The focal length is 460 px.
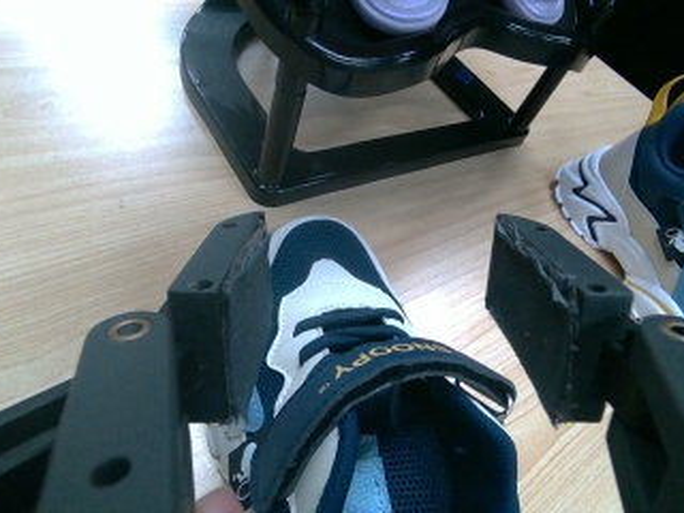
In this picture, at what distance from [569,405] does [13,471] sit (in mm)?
86

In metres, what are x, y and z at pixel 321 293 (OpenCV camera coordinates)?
(-0.008, 0.016, 0.193)

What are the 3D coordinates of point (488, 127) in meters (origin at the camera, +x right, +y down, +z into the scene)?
(0.125, -0.110, 0.390)

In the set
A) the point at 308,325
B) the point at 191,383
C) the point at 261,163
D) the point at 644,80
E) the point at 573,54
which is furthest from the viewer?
the point at 644,80

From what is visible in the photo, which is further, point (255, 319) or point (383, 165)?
point (383, 165)

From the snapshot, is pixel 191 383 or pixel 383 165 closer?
pixel 191 383

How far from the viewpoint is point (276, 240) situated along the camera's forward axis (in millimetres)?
212

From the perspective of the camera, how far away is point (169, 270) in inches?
9.34

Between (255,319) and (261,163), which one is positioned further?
(261,163)

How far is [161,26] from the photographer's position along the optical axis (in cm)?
36.2

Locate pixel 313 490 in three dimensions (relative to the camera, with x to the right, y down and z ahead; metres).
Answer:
(-0.007, 0.061, 0.119)

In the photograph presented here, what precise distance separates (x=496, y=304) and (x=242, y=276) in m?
0.06

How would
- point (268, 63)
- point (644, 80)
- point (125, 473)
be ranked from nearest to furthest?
1. point (125, 473)
2. point (268, 63)
3. point (644, 80)

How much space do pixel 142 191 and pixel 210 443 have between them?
0.483 ft

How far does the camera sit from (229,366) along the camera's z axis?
0.08 meters

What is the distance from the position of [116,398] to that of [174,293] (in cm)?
2.0

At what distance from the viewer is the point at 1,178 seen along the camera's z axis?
0.791 ft

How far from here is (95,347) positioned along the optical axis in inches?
2.75

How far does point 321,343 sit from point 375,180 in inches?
7.10

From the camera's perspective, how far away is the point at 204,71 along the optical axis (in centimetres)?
32.3

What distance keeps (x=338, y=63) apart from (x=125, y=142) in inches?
5.85

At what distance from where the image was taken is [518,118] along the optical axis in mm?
397

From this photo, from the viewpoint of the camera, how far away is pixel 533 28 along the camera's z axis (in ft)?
0.94
